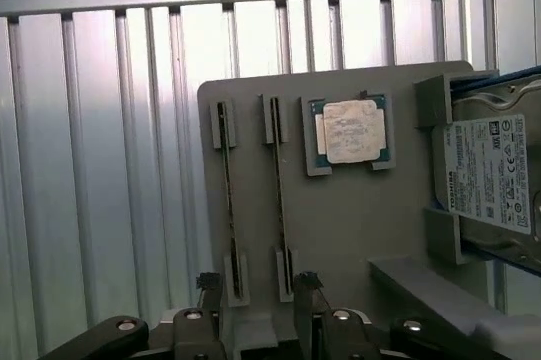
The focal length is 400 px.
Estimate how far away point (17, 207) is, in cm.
29.3
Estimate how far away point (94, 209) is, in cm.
29.5
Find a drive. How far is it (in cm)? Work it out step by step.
Pixel: (491, 178)
Edge pixels: (494, 77), (494, 255)
Span in the image = 255 - 77 = 178 px
Physical span ≈ 10.5 cm
Depth = focal length · physical span / span in the image = 400 · 10.5 / 178 = 23.6 cm
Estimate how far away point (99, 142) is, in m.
0.294
